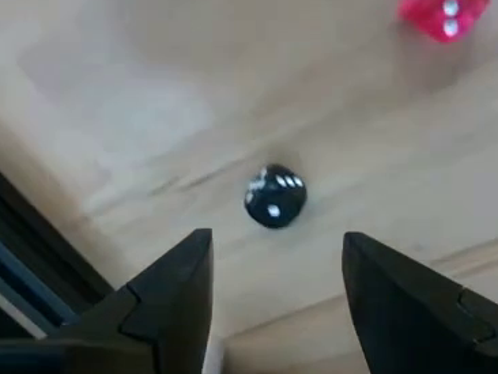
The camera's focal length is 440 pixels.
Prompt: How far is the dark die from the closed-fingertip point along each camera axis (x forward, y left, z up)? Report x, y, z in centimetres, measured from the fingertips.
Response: 2.5, -0.2, 1.7

